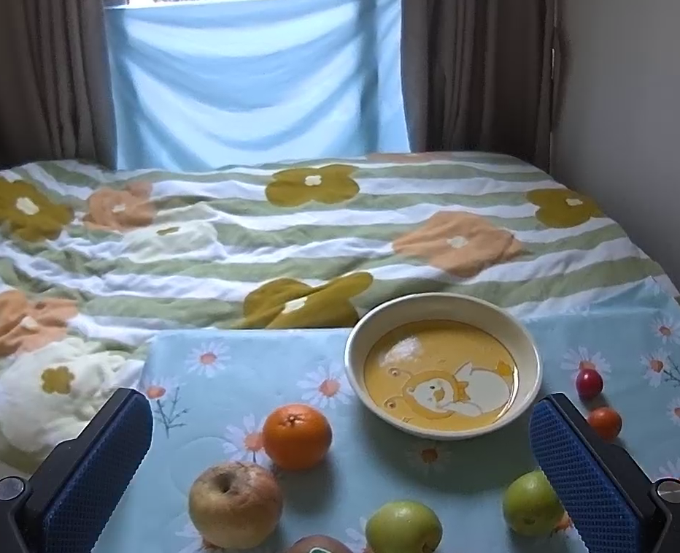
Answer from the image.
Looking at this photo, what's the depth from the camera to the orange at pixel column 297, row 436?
35.2 centimetres
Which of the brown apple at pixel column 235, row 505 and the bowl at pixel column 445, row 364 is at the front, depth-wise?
the brown apple
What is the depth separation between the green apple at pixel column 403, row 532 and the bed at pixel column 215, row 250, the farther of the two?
75.2 centimetres
